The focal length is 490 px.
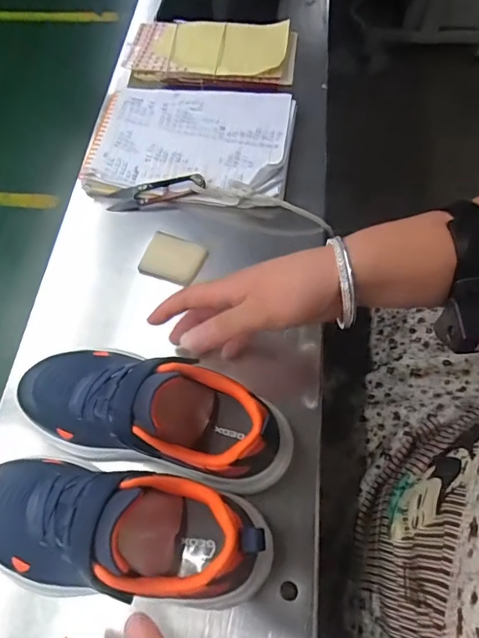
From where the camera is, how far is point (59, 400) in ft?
1.164

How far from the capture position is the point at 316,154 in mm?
514

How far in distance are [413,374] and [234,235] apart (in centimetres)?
23.3

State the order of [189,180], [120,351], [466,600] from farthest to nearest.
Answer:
1. [189,180]
2. [120,351]
3. [466,600]

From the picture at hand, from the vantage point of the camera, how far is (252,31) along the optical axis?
1.983 feet

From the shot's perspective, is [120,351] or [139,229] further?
[139,229]

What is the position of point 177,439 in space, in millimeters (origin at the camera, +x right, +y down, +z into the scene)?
(-43, 84, 344)

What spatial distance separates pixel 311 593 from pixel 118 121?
1.629 feet

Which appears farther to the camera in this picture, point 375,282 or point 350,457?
point 350,457

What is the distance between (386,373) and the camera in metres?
0.519

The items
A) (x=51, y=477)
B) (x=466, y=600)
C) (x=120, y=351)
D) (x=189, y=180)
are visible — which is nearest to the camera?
(x=466, y=600)

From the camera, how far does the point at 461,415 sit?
1.493 feet

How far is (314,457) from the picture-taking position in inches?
15.04

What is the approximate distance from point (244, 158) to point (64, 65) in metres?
0.448

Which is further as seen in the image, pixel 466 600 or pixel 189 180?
pixel 189 180

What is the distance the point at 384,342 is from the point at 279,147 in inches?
9.66

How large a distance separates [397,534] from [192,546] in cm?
14.1

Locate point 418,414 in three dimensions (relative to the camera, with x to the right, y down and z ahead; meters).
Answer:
(0.170, 0.091, 0.476)

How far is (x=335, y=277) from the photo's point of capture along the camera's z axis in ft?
1.037

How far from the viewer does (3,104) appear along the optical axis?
806mm

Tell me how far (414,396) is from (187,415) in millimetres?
266

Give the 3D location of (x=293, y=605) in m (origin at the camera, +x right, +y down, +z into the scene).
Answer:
(0.036, 0.192, 0.336)

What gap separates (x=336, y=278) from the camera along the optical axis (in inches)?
12.45
